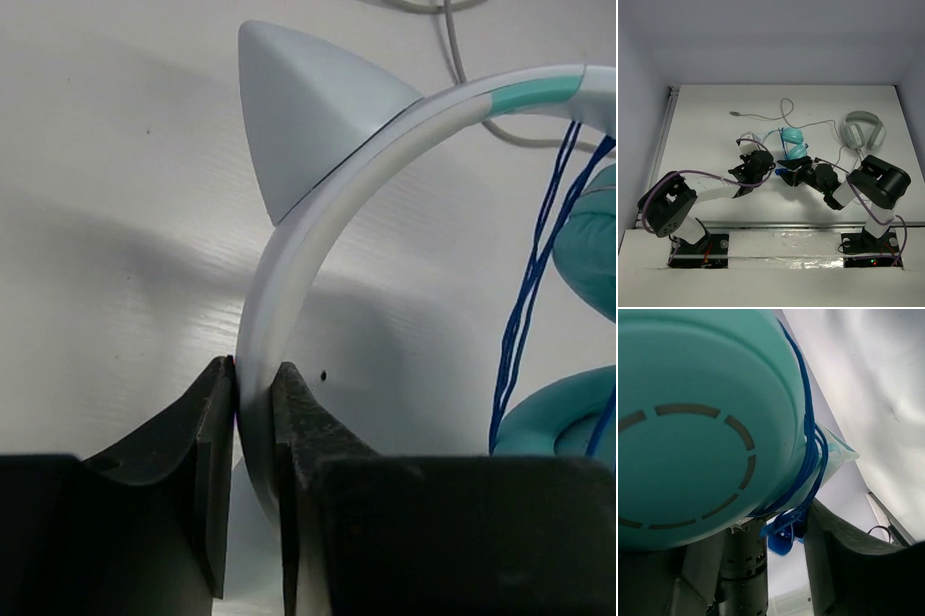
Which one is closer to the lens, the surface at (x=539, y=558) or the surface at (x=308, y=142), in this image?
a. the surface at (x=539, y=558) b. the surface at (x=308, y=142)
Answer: a. the surface at (x=539, y=558)
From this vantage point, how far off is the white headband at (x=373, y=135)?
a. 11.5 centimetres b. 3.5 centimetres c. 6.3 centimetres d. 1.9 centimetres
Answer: a. 11.5 centimetres
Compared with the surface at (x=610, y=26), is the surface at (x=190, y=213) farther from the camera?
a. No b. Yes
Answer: a. No
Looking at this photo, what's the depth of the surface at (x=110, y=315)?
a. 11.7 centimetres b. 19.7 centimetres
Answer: b. 19.7 centimetres
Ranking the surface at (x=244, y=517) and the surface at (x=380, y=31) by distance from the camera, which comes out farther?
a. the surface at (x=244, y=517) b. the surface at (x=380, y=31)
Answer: b. the surface at (x=380, y=31)
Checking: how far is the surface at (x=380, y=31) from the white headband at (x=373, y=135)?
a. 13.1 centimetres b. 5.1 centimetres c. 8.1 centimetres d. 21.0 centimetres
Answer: d. 21.0 centimetres
